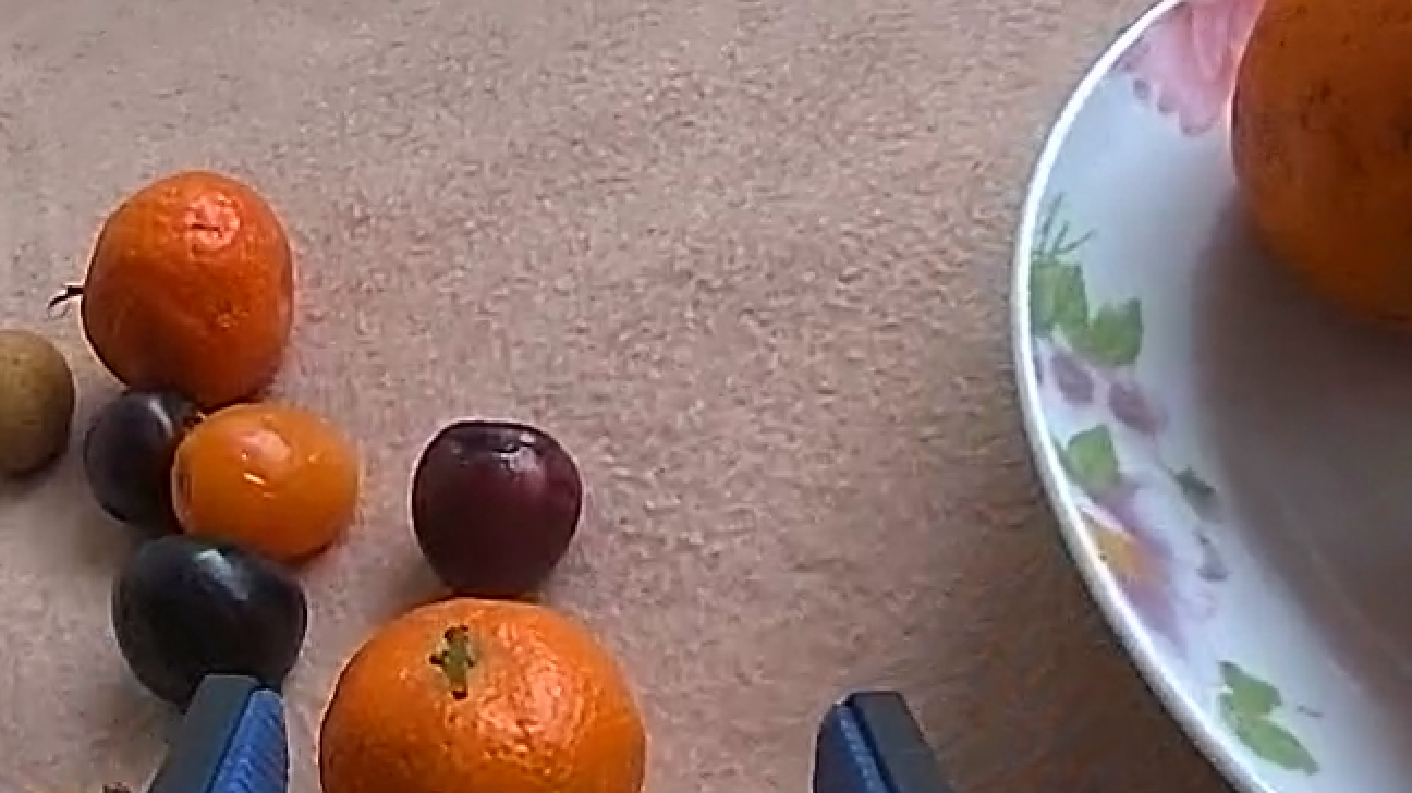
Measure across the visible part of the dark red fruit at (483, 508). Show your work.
Real size ≈ 2.3 cm
Endpoints: (410, 508), (580, 508)
Size in the image = 580 − 410 = 170 px
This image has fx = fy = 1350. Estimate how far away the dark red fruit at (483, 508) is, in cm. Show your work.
Depth = focal length × real size ÷ size in the image = 1350 × 2.3 ÷ 170 = 18.3 cm
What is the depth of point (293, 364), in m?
0.23
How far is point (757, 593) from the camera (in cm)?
17.6
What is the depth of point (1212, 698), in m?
0.12
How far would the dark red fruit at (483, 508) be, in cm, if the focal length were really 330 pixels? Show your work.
Depth = focal length × real size ÷ size in the image = 330 × 2.3 ÷ 170 = 4.5 cm
